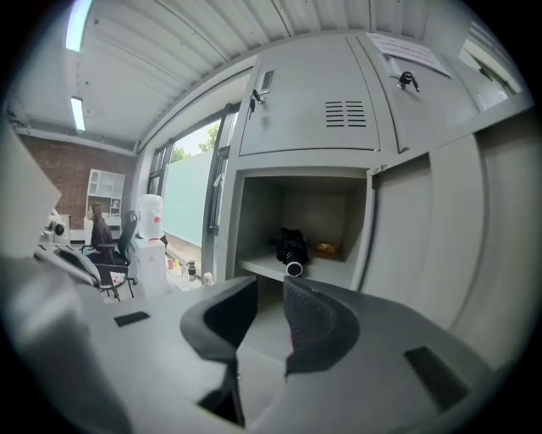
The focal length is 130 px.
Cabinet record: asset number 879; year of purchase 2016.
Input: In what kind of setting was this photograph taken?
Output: Indoors, in an office or workshop
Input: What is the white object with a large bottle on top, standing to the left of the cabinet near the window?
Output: It is a water dispenser.
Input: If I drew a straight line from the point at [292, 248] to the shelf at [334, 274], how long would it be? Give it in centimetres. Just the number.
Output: 12.1
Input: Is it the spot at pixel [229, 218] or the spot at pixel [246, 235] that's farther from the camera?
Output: spot at pixel [246, 235]
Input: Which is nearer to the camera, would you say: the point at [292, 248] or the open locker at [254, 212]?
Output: point at [292, 248]
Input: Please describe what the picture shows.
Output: A wide-angle view from behind a dark two-fingered gripper shows a grey metal cabinet with one compartment open and a dark object inside, with a window, a water dispenser and a seated person to the left.
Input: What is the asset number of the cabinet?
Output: 879
